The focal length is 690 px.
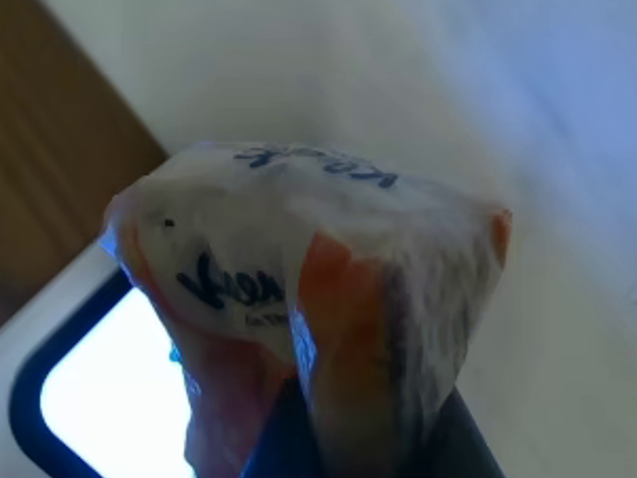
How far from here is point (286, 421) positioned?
0.081 meters

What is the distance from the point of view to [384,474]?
0.277 ft

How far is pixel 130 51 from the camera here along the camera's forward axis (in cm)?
24.7

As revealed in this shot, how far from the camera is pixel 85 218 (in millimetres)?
246

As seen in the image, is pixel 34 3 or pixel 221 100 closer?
pixel 221 100

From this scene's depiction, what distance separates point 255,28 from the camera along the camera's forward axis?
8.25 inches

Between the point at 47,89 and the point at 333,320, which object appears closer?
the point at 333,320

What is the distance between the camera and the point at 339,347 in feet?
0.279

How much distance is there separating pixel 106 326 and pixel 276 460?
10.1 centimetres

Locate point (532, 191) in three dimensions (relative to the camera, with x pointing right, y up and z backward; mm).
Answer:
(61, 14, -194)

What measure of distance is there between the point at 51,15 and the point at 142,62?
1.88 inches

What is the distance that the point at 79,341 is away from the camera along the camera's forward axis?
161 millimetres

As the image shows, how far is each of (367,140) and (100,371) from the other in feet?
0.338

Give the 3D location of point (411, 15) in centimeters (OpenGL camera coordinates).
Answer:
(2.5, 6.1, -18.1)

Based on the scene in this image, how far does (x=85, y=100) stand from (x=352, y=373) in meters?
0.209

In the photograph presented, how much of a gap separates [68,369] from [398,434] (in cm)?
10.0

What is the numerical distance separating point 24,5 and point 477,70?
0.176 m

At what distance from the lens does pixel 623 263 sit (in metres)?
0.194

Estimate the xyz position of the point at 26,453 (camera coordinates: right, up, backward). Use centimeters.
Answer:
(-6.2, -4.5, -15.3)

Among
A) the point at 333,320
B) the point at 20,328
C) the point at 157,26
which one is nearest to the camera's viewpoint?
the point at 333,320

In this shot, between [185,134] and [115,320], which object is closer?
[115,320]

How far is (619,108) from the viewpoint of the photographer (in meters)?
0.171

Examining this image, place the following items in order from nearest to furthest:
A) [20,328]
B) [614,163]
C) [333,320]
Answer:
[333,320]
[20,328]
[614,163]
